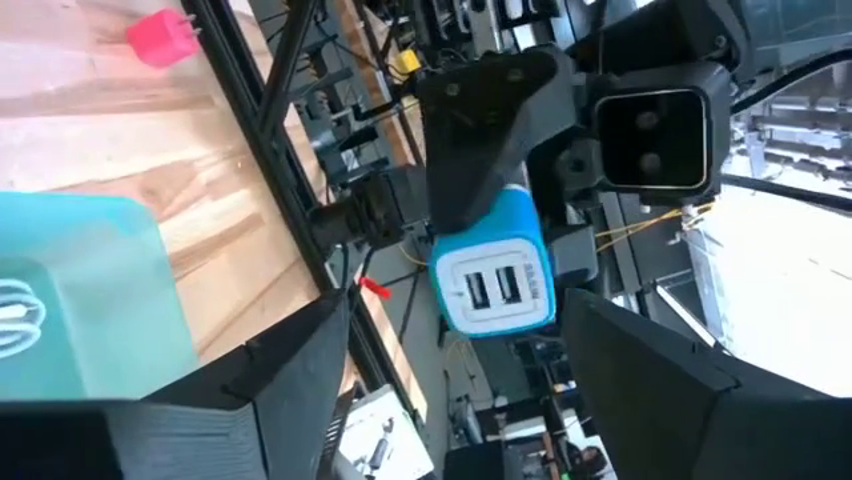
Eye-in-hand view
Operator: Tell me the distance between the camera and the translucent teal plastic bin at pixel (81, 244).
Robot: 22.7 cm
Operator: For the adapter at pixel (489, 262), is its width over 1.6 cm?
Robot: yes
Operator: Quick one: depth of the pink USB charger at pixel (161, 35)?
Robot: 36.1 cm
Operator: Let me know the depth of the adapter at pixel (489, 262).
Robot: 11.8 cm
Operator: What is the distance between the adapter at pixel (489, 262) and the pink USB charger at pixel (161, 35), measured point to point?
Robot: 38.2 cm
